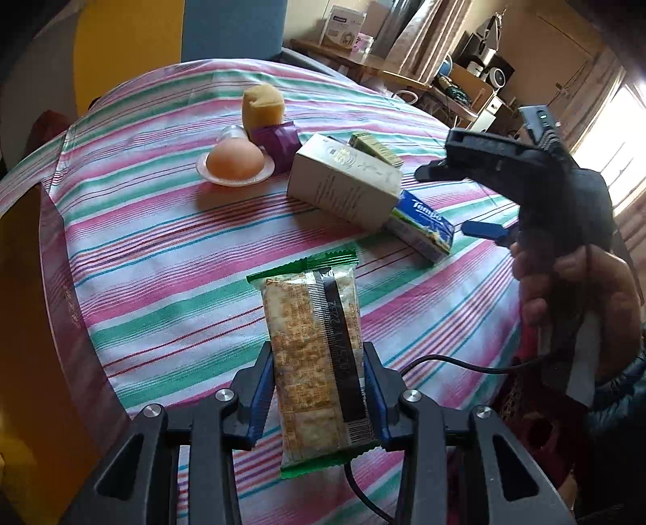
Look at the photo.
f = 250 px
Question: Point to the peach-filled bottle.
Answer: I don't see any peach-filled bottle in this image.

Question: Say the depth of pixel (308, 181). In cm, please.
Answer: About 21 cm from the camera.

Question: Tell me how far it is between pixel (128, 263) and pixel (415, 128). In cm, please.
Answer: approx 56 cm

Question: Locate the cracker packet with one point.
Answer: (313, 343)

